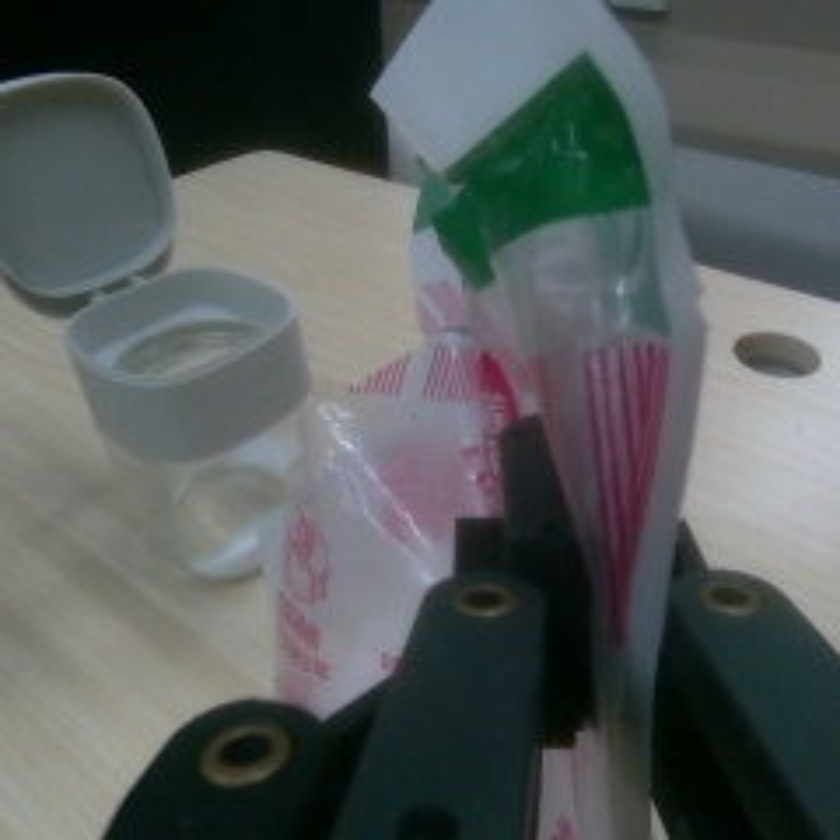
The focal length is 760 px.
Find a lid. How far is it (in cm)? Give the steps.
Position in the image: (50, 141)
Edge pixels: (15, 82), (111, 284)
Span in pixels = √((111 − 15)² + (284 − 82)²) = 224 px
Actual span ≈ 7.7 cm
Distance = focal length × actual span ÷ span in pixels = 760 × 7.7 ÷ 224 = 26.1 cm
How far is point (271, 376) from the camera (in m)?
0.277
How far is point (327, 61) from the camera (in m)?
1.343
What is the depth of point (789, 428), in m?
0.394
